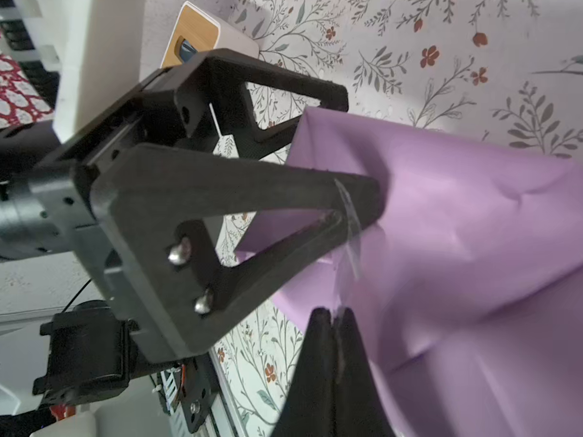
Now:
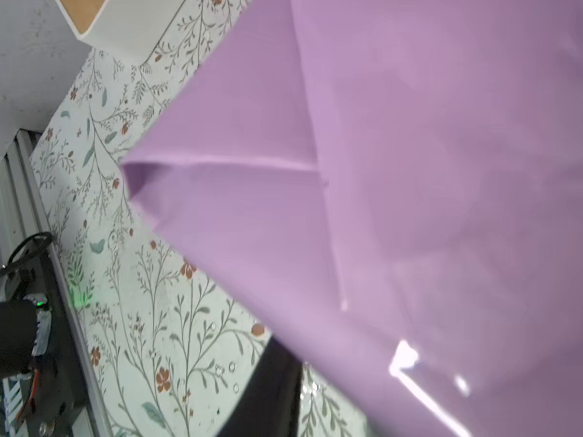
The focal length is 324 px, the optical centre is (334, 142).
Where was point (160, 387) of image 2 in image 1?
[268, 378]
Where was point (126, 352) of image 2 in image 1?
[242, 351]
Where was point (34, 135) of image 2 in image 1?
hidden
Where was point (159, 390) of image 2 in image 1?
[268, 380]
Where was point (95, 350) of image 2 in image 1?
[220, 351]
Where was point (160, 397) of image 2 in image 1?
[269, 386]
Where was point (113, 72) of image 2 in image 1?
hidden
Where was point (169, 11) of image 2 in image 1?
hidden
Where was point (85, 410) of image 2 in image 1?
[219, 395]
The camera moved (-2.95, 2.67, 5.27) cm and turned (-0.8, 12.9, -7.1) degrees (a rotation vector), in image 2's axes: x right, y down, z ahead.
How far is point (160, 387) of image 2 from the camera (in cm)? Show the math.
Match in image 1: (268, 378)
Lens distortion: small, but non-square pixels can throw off triangulation
Estimated depth ≈ 24.2 cm
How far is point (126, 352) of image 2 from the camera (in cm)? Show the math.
Match in image 1: (242, 351)
Lens distortion: small, but non-square pixels can throw off triangulation
Estimated depth ≈ 26.8 cm
